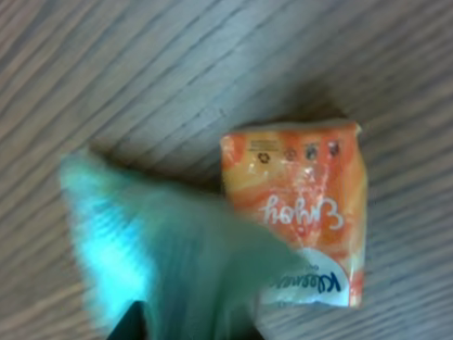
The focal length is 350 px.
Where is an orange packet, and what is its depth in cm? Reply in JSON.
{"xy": [292, 164], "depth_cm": 13.0}
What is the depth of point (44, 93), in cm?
16.9
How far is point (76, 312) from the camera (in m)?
0.206
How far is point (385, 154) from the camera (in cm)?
14.7
